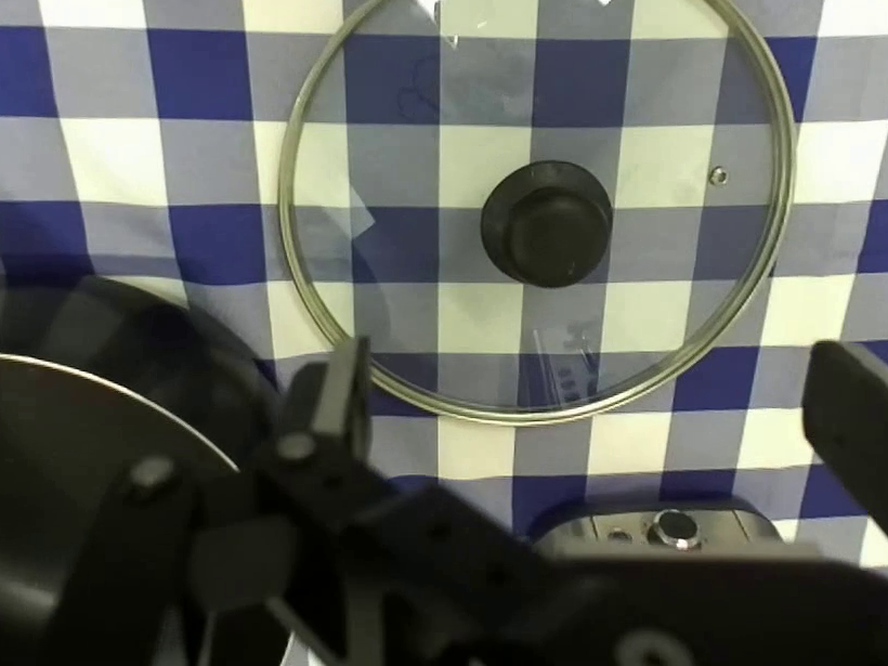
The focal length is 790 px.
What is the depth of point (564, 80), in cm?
36.7
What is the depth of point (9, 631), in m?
0.43
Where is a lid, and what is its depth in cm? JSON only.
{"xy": [537, 180], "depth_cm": 34.6}
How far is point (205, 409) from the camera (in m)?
0.33
